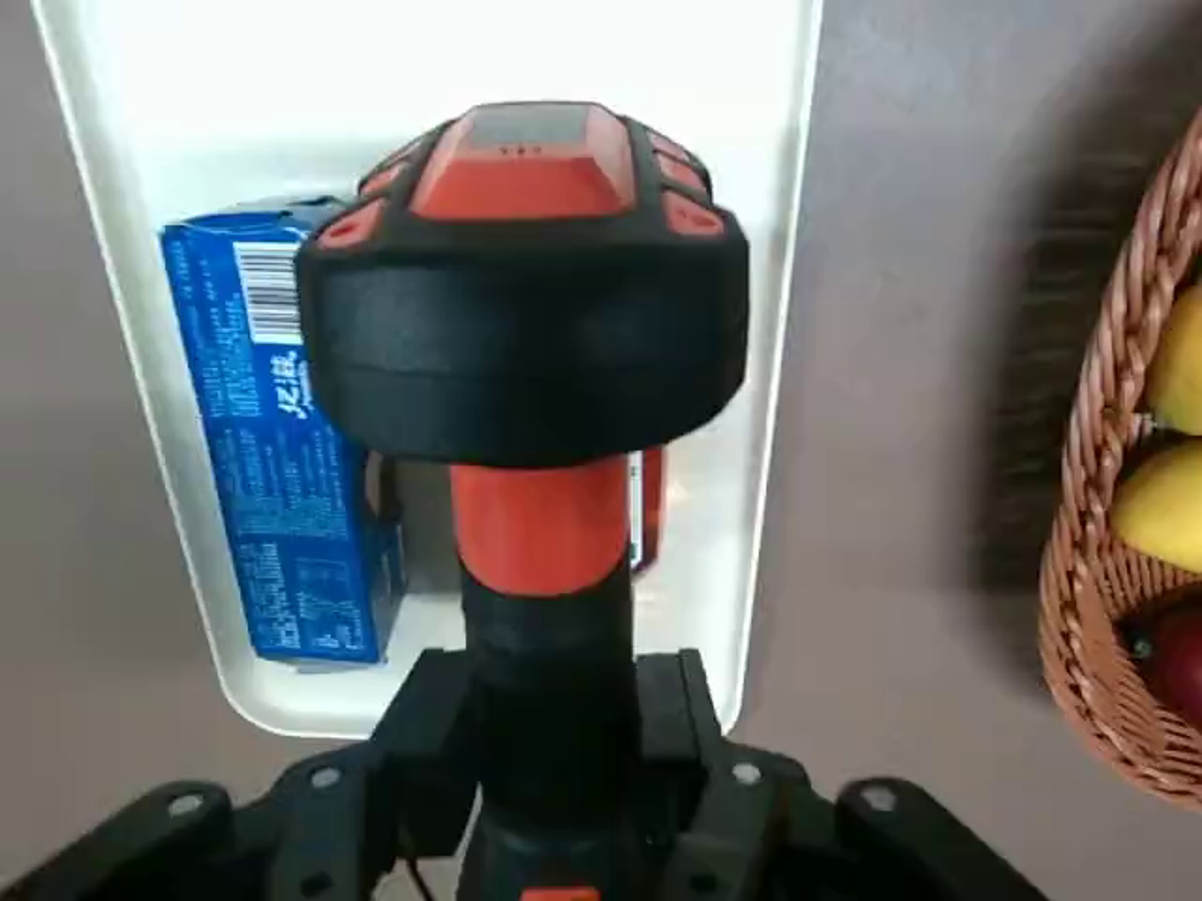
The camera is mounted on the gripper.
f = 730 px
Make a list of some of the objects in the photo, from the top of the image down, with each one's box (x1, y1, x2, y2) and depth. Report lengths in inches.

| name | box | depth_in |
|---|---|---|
| white tray | [34, 0, 821, 738] | 10.4 |
| brown wicker basket | [1039, 111, 1202, 809] | 10.8 |
| blue box | [162, 197, 404, 663] | 11.1 |
| yellow fruit | [1112, 441, 1202, 573] | 10.8 |

